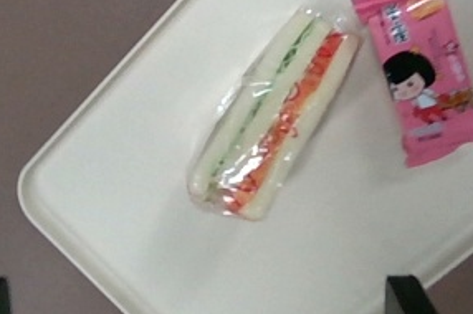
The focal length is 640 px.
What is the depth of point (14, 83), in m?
0.490
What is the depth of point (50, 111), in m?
0.488
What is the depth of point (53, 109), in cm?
48.7
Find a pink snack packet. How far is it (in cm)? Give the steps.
Pixel: (407, 17)
Edges: (386, 78), (463, 52)
Size in the image = sqrt((463 - 386)^2 + (78 - 52)^2) = 81 px
Real size: about 4.9 cm
Depth = focal length * real size / size in the image = 640 * 4.9 / 81 = 38.7 cm
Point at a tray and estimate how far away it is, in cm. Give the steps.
Pixel: (253, 306)
Edges: (177, 1), (446, 270)
Size in the image = sqrt((446 - 177)^2 + (270 - 1)^2) = 380 px
Real size: about 26.9 cm
Depth = focal length * real size / size in the image = 640 * 26.9 / 380 = 45.3 cm
